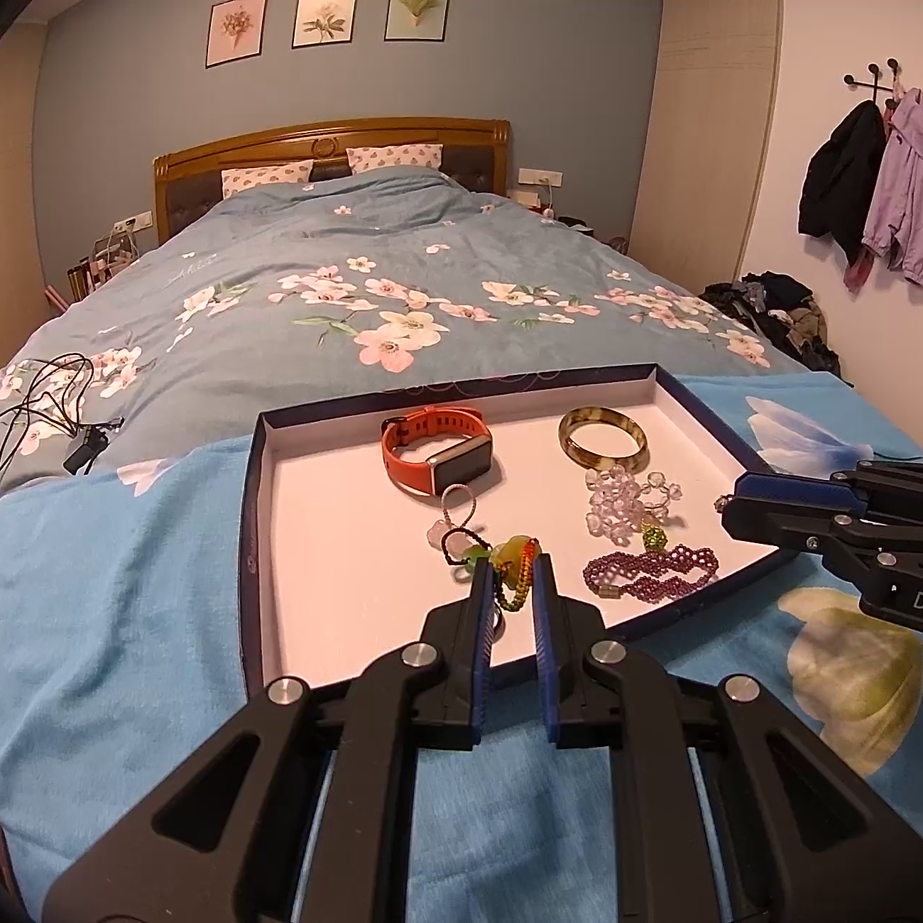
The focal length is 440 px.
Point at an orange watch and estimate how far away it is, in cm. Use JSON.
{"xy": [467, 459], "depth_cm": 24.3}
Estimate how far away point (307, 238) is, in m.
0.938
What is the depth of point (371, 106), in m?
1.516
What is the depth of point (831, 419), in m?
0.373
